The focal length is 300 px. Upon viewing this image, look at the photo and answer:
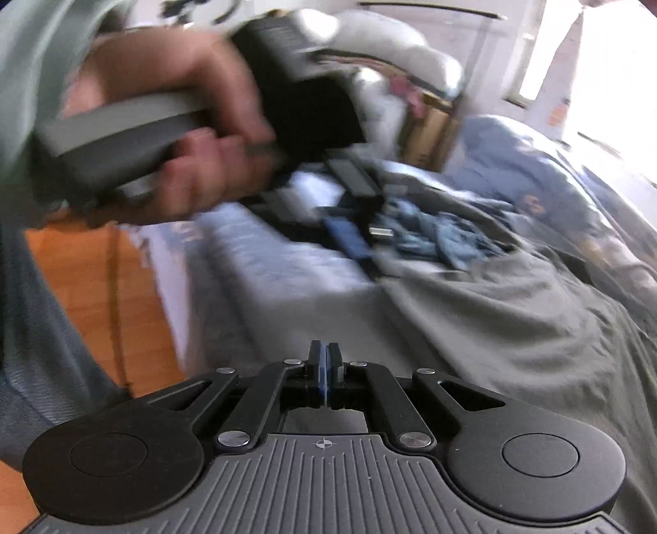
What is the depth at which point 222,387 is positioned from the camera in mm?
78

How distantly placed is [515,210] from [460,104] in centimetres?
98.2

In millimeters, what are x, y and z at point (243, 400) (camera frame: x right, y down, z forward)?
(-20, 31, 73)

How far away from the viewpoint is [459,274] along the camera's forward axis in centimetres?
31.8

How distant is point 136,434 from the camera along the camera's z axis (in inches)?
2.04

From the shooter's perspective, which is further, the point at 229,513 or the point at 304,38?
the point at 304,38

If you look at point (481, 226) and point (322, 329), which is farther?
point (481, 226)

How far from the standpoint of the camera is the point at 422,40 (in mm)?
988

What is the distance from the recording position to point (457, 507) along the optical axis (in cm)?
3.7

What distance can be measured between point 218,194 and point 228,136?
28 mm

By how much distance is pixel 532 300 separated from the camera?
1.039 ft

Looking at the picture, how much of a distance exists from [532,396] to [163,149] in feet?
0.960

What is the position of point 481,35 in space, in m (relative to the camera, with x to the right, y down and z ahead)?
(0.853, -1.293, 1.133)

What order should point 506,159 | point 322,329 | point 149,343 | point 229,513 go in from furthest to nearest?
point 506,159 > point 149,343 > point 322,329 > point 229,513

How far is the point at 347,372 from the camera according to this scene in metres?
0.101

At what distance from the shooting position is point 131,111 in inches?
3.75

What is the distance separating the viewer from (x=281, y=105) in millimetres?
144

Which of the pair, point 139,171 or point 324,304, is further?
point 324,304

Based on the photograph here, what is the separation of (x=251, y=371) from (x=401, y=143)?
4.635 feet

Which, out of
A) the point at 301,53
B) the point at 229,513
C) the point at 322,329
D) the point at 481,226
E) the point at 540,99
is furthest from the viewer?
the point at 540,99

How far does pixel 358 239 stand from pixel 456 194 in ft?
2.034

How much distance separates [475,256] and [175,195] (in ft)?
1.204

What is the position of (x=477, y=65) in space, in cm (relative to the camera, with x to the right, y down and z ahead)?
(82.1, -111.7, 122.5)
